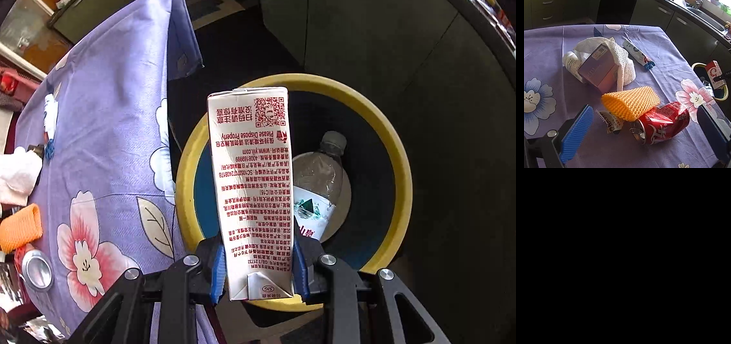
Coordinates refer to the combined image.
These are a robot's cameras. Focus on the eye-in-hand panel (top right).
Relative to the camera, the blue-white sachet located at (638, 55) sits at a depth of 40.4 cm.
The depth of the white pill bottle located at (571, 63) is 29.1 cm.
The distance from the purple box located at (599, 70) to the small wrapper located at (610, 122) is 9.9 cm.
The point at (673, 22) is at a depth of 90.5 cm.
